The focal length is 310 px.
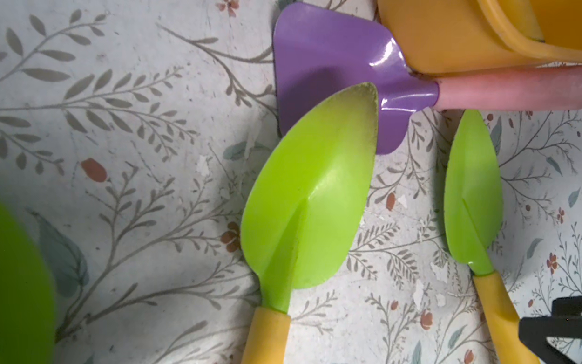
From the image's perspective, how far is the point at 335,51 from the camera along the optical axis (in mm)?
177

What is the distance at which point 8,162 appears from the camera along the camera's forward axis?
4.15 inches

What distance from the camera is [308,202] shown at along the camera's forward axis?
144 millimetres

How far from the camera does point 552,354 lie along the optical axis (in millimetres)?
192

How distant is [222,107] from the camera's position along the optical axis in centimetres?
14.5

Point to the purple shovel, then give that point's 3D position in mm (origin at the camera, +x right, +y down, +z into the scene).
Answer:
[324, 58], at (18, -61, 174)

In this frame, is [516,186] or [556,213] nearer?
[516,186]

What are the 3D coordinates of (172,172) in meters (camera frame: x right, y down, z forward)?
(-0.050, -0.003, 0.132)

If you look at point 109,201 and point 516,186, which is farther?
point 516,186

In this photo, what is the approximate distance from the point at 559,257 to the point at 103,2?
393 millimetres

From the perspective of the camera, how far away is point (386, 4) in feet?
0.61

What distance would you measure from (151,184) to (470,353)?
0.24 m

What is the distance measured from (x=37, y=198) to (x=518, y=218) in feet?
1.06

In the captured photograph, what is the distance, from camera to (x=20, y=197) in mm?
106

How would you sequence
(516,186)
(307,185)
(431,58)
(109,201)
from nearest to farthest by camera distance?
1. (109,201)
2. (307,185)
3. (431,58)
4. (516,186)

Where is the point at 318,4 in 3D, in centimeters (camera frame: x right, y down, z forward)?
(1.5, -8.9, 17.8)

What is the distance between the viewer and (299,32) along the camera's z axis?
0.17m

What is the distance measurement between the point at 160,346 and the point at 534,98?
23.0 centimetres
